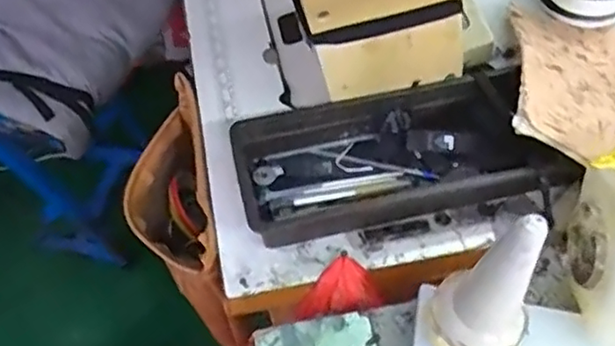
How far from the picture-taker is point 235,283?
0.549m

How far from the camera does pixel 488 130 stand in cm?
62.1

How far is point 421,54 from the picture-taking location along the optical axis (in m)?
0.568

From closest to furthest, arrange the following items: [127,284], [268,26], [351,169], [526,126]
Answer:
1. [526,126]
2. [351,169]
3. [268,26]
4. [127,284]

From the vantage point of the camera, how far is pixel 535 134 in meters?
0.532

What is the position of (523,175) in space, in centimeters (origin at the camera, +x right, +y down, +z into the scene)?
(18.6, 0.2, 54.3)

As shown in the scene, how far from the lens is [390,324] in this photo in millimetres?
515

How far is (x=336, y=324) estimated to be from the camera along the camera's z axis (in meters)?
0.515

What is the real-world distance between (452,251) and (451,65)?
17.4 centimetres

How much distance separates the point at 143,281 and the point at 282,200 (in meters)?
0.909

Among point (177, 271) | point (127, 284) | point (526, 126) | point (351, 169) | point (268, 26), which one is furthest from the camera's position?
point (127, 284)

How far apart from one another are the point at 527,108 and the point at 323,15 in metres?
0.189

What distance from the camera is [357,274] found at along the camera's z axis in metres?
0.545

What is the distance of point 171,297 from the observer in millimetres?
1360

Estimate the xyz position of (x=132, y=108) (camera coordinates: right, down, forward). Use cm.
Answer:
(-45.0, -16.6, 161.3)

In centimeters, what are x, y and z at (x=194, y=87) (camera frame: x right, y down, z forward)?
(-12.4, -9.4, 69.1)

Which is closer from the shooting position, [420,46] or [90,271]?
[420,46]

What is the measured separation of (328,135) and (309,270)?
5.55 inches

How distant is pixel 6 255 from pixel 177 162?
35.21 inches

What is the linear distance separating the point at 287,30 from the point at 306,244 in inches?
11.71

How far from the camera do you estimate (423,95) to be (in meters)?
0.610

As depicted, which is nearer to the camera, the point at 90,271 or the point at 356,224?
the point at 356,224

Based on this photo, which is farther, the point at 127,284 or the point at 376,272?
the point at 127,284
